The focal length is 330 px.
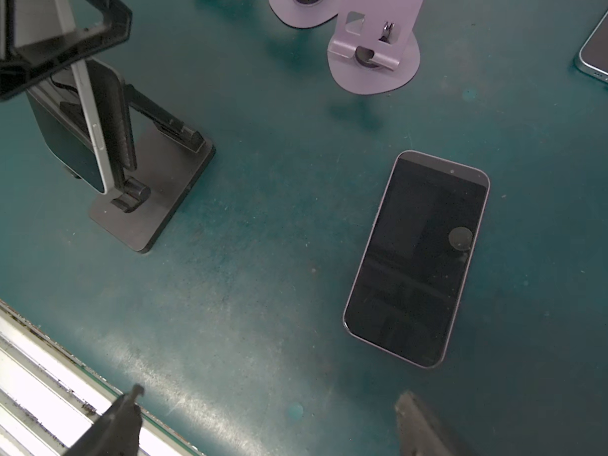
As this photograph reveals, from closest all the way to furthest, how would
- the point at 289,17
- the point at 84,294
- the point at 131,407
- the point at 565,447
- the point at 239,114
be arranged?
the point at 131,407 < the point at 565,447 < the point at 84,294 < the point at 239,114 < the point at 289,17

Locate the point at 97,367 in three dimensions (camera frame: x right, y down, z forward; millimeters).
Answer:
(-166, 105, 254)

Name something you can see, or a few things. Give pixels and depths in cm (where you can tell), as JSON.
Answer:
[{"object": "green mat", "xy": [239, 293], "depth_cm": 26.5}, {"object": "black stand", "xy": [156, 191]}, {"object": "purple phone", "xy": [417, 258], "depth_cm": 26.2}]

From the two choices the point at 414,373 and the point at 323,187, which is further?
the point at 323,187

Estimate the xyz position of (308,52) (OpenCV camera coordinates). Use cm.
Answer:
(0.3, -16.3, 33.0)

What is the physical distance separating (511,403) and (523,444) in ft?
0.072

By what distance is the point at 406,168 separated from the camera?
281mm

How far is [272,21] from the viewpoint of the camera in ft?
1.127

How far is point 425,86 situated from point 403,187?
3.91 inches

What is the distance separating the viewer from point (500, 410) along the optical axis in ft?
0.777

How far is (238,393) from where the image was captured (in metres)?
0.245

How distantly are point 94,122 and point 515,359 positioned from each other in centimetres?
30.5

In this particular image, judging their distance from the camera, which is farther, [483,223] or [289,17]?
[289,17]

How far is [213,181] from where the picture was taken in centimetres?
29.5

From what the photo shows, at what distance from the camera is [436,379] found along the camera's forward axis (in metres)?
0.243

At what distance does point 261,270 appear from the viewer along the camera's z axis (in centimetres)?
27.0

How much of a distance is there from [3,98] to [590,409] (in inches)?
13.96

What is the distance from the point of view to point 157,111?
0.252 meters
